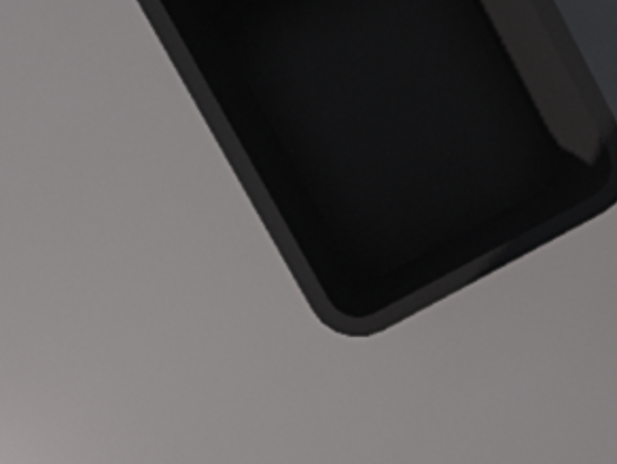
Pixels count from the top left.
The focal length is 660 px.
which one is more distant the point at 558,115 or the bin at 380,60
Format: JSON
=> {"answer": "bin at 380,60"}
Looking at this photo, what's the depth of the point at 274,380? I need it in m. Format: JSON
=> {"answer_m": 0.256}
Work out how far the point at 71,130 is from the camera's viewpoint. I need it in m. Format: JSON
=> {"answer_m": 0.259}
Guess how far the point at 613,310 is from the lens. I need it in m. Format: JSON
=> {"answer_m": 0.234}
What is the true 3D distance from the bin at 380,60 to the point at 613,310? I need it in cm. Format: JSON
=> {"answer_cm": 12.6}
